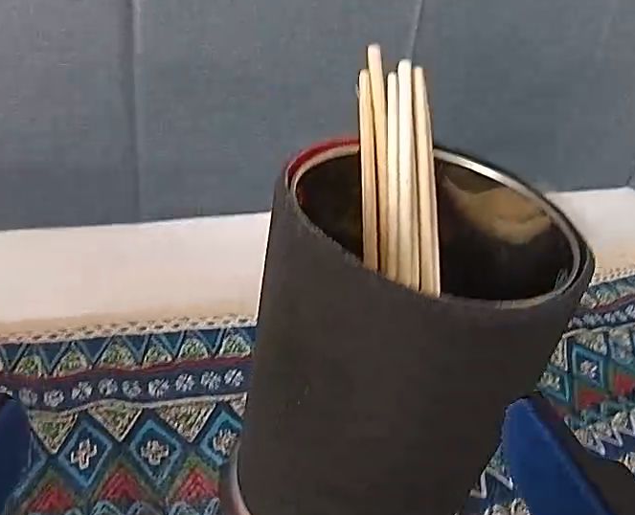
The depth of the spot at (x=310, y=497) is 20.7 centimeters.
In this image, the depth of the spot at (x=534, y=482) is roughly 9.6 centimeters.
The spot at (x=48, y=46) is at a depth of 32.4 centimeters.
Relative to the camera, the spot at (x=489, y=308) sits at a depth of 14.7 centimeters.
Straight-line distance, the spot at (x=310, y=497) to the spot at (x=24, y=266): 28.4 centimeters.
